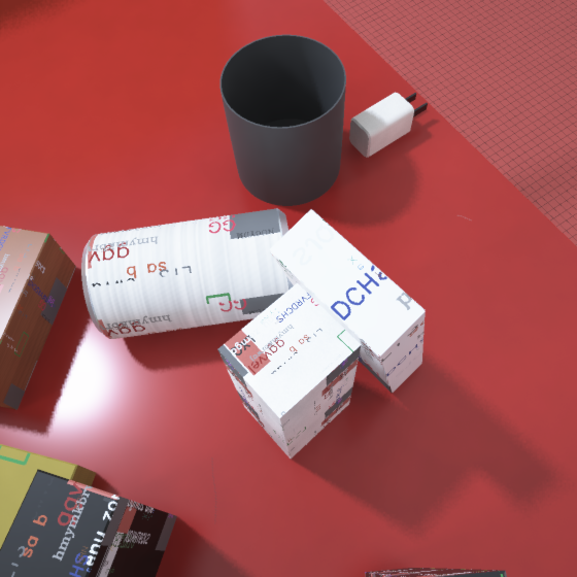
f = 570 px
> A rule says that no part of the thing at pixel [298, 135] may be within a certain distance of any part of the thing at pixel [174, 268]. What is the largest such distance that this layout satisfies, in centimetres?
3.1
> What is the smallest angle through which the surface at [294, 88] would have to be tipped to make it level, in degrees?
90
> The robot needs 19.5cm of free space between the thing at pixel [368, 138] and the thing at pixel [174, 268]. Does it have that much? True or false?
false
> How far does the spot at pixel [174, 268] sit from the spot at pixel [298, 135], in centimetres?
11.1
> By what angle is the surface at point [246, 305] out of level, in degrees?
73
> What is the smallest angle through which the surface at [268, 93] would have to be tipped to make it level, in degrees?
90
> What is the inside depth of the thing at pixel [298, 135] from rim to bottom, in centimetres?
7.7
